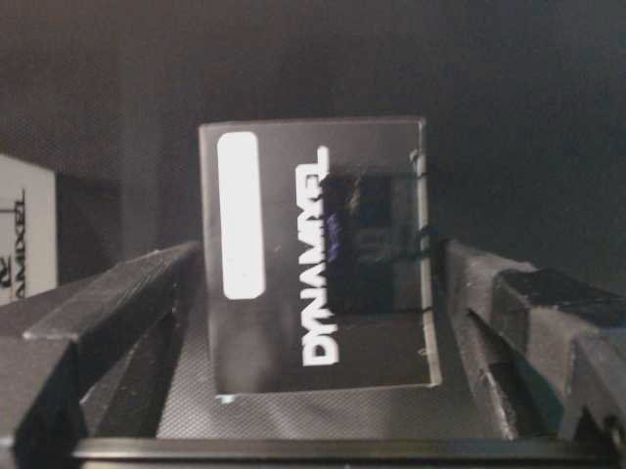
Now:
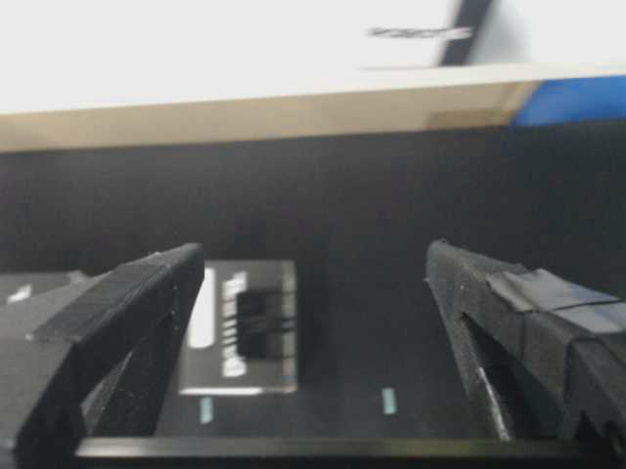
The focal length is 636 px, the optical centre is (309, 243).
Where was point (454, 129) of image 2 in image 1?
out of view
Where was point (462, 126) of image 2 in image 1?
out of view
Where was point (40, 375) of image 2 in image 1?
on the gripper
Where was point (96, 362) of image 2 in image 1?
on the gripper
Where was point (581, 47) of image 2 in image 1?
out of view
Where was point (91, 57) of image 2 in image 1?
out of view
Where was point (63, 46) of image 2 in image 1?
out of view
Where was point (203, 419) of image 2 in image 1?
out of view
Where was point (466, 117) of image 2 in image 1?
out of view
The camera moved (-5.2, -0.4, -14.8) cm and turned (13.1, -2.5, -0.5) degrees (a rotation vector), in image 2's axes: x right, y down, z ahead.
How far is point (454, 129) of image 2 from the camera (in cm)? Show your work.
Same point in image 1: out of view, so can't triangulate
Estimated depth ≈ 35.3 cm
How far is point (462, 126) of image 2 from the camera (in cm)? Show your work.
Same point in image 1: out of view, so can't triangulate
Estimated depth ≈ 35.4 cm
